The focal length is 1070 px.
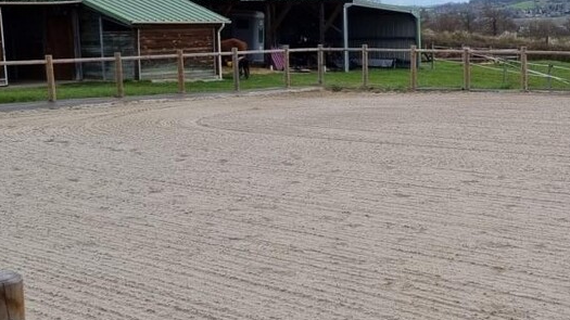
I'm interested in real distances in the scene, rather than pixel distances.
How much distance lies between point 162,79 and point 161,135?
13525 mm

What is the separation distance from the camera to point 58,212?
33.7ft

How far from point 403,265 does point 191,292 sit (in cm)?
148

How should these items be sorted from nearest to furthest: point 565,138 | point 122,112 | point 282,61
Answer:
point 565,138, point 122,112, point 282,61

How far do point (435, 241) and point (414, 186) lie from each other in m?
2.80

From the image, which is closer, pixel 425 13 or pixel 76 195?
pixel 76 195

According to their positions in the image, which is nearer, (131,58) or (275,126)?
(275,126)

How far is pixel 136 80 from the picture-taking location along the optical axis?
96.9 ft

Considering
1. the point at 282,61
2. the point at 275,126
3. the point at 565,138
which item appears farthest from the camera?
the point at 282,61

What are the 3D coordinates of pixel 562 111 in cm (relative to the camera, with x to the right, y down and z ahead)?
(522, -93, 1972)

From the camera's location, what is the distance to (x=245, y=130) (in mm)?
17329

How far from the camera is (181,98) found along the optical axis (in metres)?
25.0

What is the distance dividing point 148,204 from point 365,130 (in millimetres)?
6773

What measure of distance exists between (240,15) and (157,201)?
26.7 m

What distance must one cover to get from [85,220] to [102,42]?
70.4 ft

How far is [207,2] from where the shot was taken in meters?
35.1

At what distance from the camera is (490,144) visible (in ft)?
47.1

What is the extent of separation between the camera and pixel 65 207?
10.5 metres

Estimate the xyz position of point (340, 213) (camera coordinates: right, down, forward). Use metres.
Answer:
(0.49, 0.47, 9.52)

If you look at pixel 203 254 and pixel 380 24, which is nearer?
pixel 203 254

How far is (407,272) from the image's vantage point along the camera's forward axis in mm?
7226

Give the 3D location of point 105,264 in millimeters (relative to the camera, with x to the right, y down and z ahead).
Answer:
(-1281, 757, 8002)

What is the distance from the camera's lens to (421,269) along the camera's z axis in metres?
7.29
